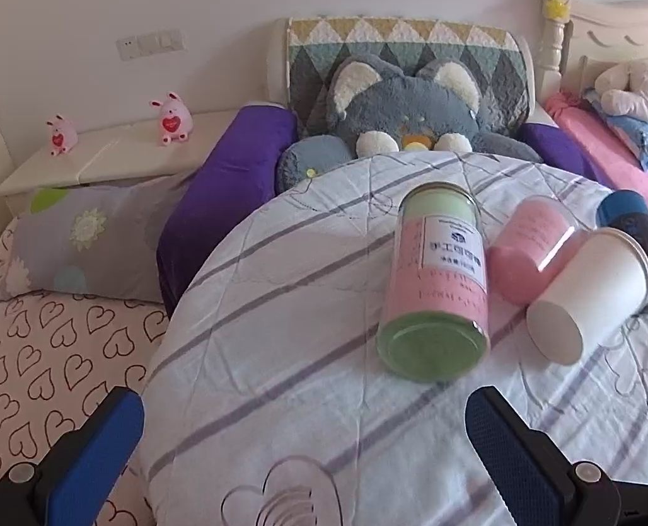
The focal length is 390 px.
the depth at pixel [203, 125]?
1.178 m

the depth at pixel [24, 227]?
0.909 m

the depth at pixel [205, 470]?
0.190 m

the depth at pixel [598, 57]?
0.906 m

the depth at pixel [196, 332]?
0.267 m

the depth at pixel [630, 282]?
0.211 m

